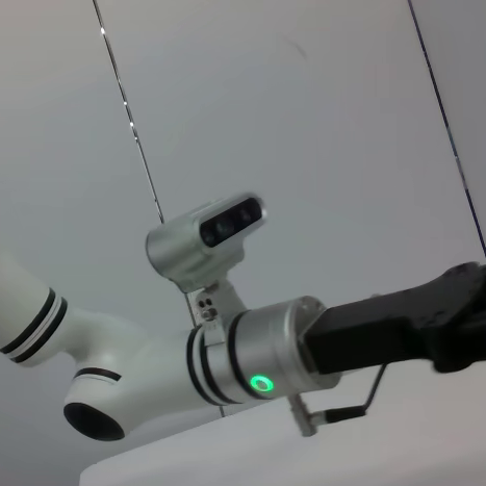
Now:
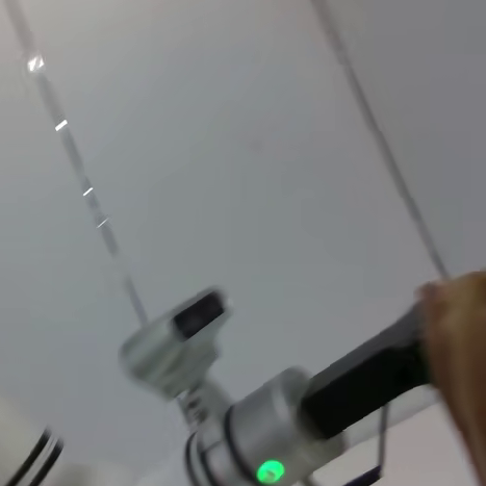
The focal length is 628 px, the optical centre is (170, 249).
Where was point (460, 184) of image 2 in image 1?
out of view
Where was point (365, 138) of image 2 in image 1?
[423, 57]
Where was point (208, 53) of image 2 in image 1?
out of view
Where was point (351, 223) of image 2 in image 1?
[392, 145]
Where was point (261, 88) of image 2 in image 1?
out of view
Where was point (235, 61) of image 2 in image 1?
out of view
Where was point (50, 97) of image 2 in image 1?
out of view
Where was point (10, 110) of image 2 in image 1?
out of view
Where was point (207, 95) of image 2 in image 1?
out of view
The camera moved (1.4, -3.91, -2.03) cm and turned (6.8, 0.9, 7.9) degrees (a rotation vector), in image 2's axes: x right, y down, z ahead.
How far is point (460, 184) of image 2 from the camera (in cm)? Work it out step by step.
Match in image 1: out of view, so can't triangulate
Depth by eye ≈ 77.8 cm
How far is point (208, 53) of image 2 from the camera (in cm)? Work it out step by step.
Match in image 1: out of view, so can't triangulate
Depth by eye ≈ 89.2 cm
